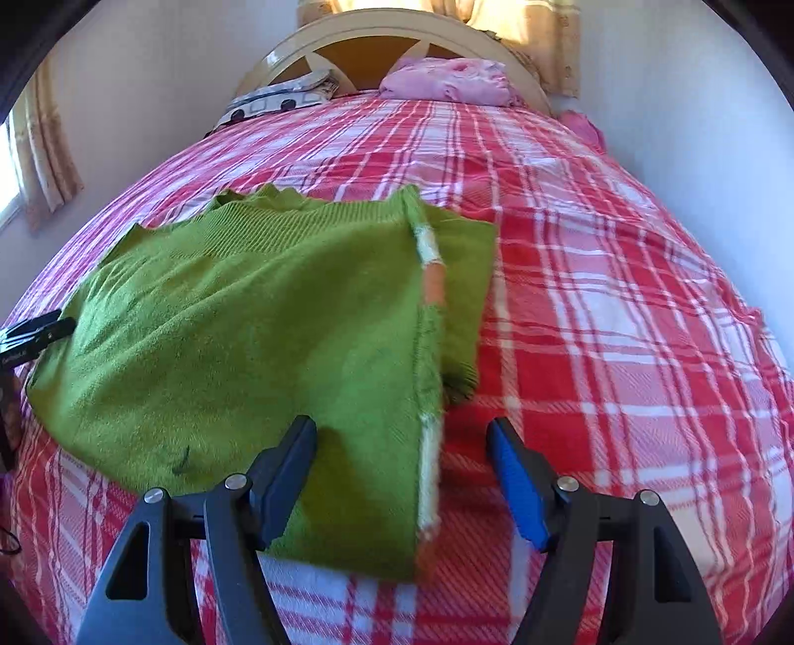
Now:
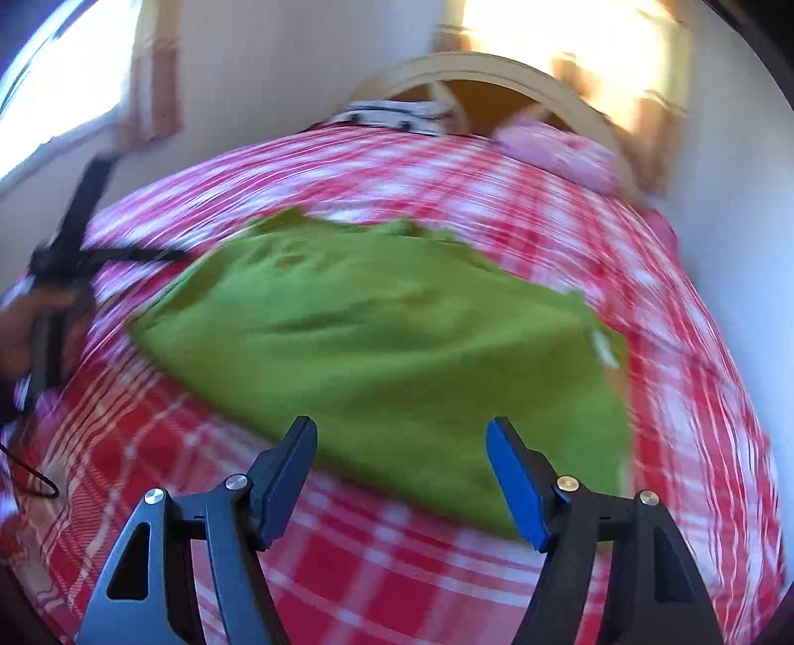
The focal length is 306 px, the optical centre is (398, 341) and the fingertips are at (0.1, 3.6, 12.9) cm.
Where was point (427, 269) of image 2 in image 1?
[218, 235]
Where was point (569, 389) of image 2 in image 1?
[348, 314]
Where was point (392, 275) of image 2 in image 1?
[182, 255]
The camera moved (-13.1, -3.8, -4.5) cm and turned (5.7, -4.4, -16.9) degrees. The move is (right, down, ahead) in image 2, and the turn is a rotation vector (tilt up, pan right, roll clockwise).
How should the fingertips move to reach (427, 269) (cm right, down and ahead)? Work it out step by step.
Same point in image 1: (218, 235)
Lens distortion: too large to triangulate
Estimated depth ≈ 27.6 cm
Right of the camera = (x − centre x) × depth ÷ focal length = (427 − 398) × 27.6 ÷ 306 = 2.6 cm
Down from the camera = (y − centre y) × depth ÷ focal length = (269 − 341) × 27.6 ÷ 306 = -6.5 cm
Offset = (right, down, depth) − fingertips = (2.6, -6.5, 27.6) − (0.1, 3.6, 12.9) = (2.5, -10.1, 14.7) cm
Between the fingers? no
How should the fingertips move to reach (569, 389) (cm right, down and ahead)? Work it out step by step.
Same point in image 1: (348, 314)
Lens distortion: too large to triangulate
Estimated depth ≈ 19.1 cm
Right of the camera ≈ 12.2 cm
Down from the camera ≈ 3.4 cm
Offset = (right, down, depth) − fingertips = (12.2, 3.4, 19.1) − (0.1, 3.6, 12.9) = (12.1, -0.2, 6.2) cm
Between the fingers? no
